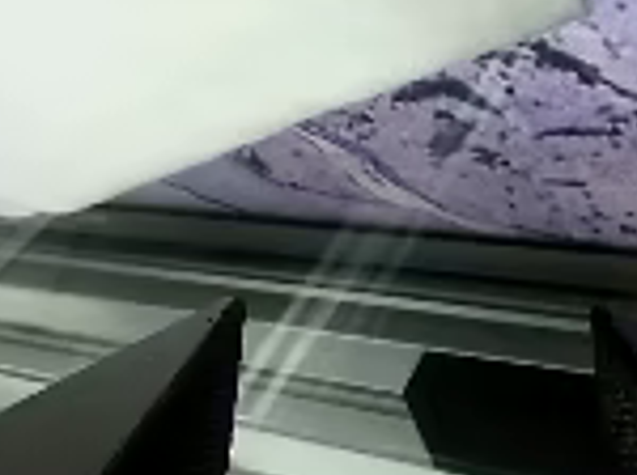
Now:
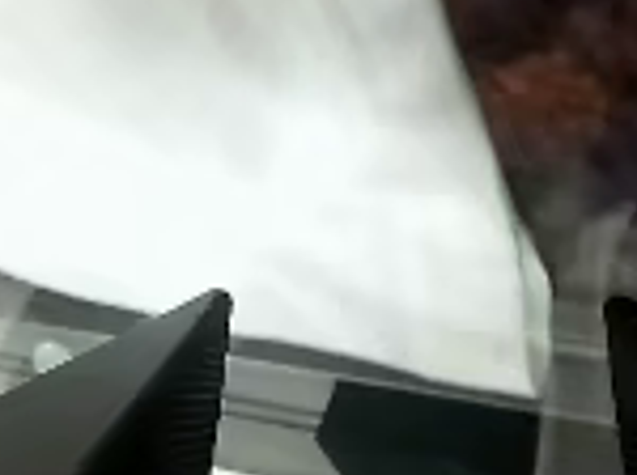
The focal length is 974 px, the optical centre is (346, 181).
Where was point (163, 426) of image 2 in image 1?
on the gripper
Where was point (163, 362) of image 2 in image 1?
on the gripper
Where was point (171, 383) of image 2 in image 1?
on the gripper
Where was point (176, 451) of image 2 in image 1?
on the gripper
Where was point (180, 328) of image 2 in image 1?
on the gripper
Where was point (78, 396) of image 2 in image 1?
on the gripper
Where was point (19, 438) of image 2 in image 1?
on the gripper
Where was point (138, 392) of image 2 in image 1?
on the gripper
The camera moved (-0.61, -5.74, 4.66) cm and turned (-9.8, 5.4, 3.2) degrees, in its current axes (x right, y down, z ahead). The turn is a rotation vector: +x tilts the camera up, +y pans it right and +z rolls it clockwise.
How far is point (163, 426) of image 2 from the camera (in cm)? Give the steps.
In image 1: it moves with the camera, so can't triangulate
Estimated depth ≈ 14.1 cm
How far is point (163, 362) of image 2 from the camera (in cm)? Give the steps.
In image 1: it moves with the camera, so can't triangulate
Estimated depth ≈ 13.8 cm
